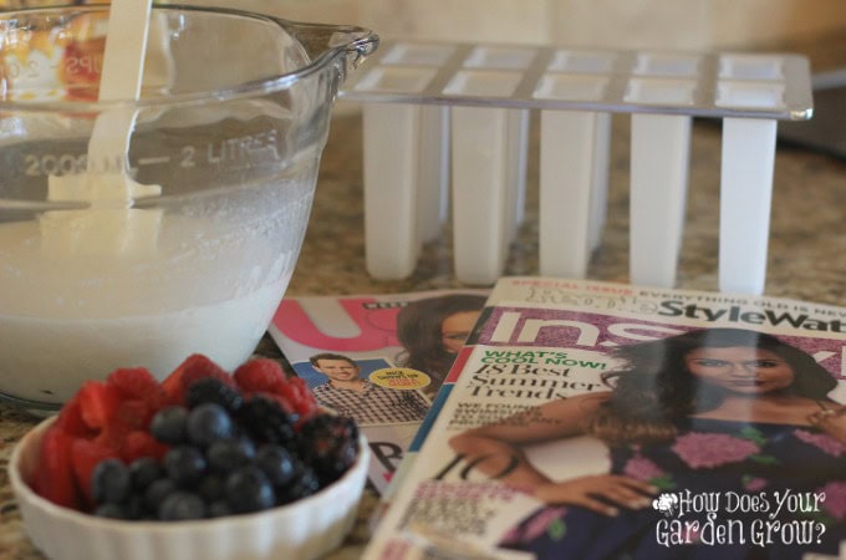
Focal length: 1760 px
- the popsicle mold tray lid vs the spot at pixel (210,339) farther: The popsicle mold tray lid
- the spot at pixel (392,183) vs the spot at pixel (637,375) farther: The spot at pixel (392,183)
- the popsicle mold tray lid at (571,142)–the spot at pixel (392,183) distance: 8.9cm
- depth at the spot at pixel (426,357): 75.2cm
